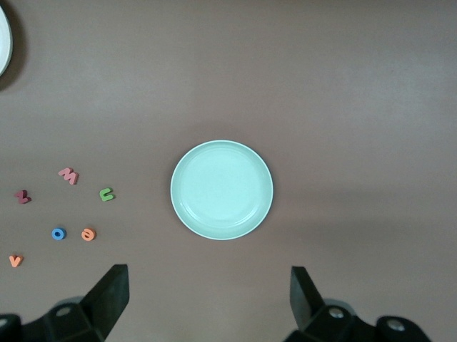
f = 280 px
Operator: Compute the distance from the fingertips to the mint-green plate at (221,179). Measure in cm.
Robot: 39.2 centimeters
